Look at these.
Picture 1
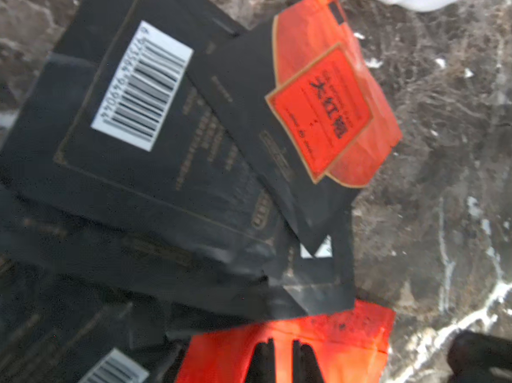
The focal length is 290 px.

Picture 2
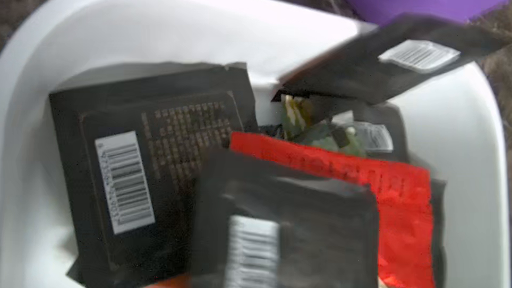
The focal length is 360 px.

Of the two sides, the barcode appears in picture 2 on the left.
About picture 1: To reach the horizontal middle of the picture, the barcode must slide right.
